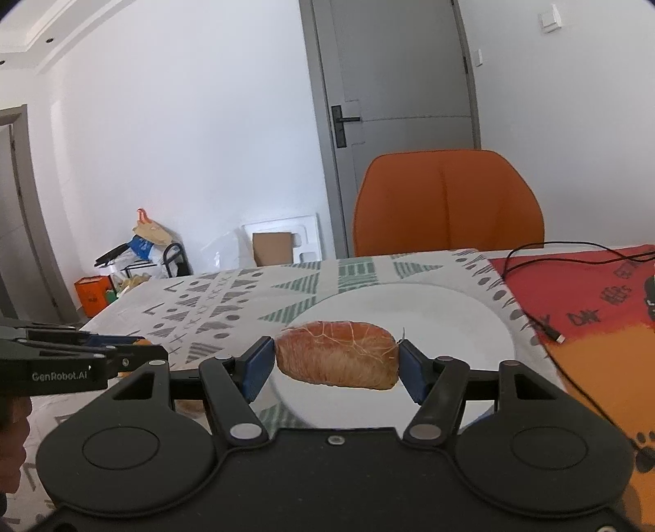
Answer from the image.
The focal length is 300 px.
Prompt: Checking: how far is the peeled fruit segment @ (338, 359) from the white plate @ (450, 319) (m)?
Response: 0.19

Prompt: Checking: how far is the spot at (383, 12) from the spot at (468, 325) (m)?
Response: 1.74

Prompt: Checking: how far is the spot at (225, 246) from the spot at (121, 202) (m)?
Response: 0.98

